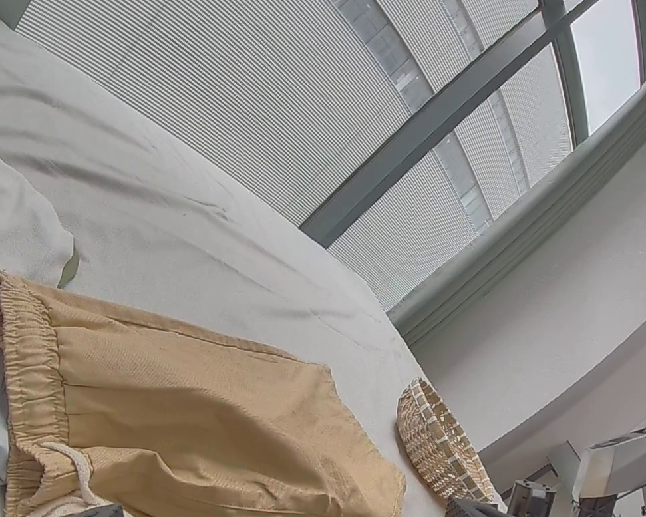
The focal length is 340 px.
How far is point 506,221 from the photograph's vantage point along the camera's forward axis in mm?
1824

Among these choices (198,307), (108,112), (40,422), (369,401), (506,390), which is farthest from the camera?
(506,390)

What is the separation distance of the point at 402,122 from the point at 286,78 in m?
0.561

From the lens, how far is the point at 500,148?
1644 millimetres

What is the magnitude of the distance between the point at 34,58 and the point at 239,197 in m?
0.647

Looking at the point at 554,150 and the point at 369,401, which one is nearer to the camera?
the point at 369,401

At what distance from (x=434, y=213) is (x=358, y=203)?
45.4 cm

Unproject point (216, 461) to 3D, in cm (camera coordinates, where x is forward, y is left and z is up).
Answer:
(18.5, 6.6, -12.7)

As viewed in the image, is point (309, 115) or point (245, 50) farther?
point (309, 115)

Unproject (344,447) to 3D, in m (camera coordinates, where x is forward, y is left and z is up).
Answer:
(0.413, -0.035, -0.247)

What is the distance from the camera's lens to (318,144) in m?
1.396

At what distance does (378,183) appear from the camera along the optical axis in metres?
1.475

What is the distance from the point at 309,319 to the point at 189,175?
0.439 m

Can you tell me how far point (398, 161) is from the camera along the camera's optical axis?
146.7cm

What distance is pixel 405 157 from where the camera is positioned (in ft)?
4.767

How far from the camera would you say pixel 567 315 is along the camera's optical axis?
1.778 m

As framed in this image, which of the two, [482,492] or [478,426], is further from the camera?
[478,426]

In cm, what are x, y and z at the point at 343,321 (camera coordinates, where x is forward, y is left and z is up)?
(86.1, -5.3, -15.5)

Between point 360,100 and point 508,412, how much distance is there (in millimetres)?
1742

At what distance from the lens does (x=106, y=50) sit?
864 millimetres

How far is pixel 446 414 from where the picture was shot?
0.727 m

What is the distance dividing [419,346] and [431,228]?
77.2 centimetres

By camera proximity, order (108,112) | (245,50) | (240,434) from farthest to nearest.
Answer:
(245,50) > (108,112) > (240,434)
